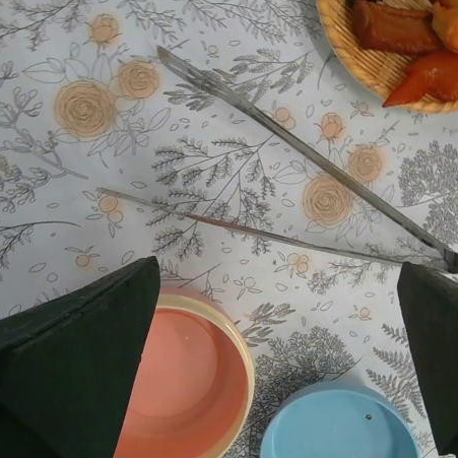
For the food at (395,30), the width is 3 centimetres.
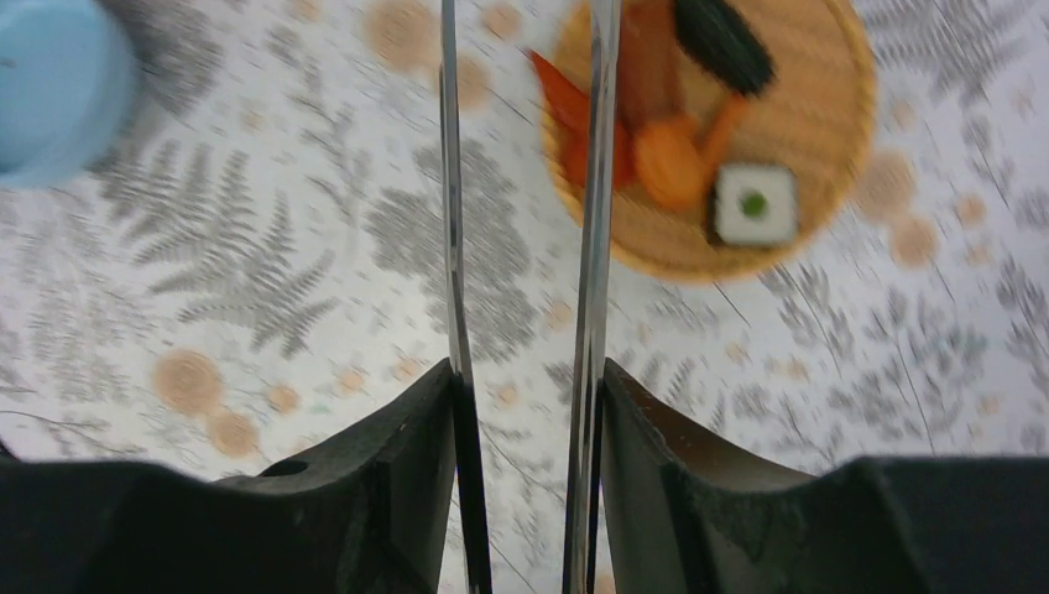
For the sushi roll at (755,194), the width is 4 centimetres.
